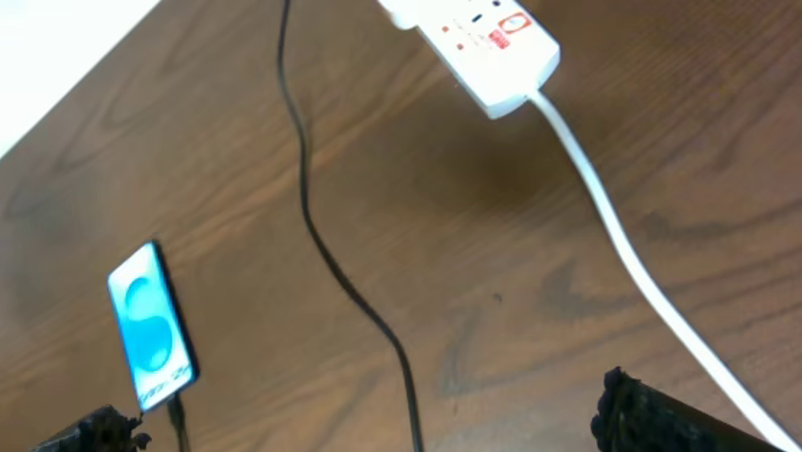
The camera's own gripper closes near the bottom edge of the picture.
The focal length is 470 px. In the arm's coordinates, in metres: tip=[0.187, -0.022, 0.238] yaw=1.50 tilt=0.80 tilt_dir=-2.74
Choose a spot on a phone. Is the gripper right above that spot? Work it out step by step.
Phone: pixel (157, 342)
Going straight down, the gripper lands at: (504, 402)
Gap right in the picture ≈ -0.312 m
Gap up in the picture ≈ 0.049 m
Picture right, in the arm's axes = (cos(yaw), sin(yaw)) = (cos(1.50), sin(1.50)) = (0.071, 0.997)
Picture up, in the arm's axes = (-sin(yaw), cos(yaw)) = (-0.997, 0.071)
Move = gap right × picture right + gap up × picture up = -0.312 × (0.071, 0.997) + 0.049 × (-0.997, 0.071) = (-0.071, -0.308) m
Target = tip + move = (0.187, -0.022) + (-0.071, -0.308) = (0.116, -0.330) m
Distance to move = √((-0.071)² + (-0.308)²) = 0.316 m
Lined up (within 0.02 m)? 0.316 ≥ 0.02, so no
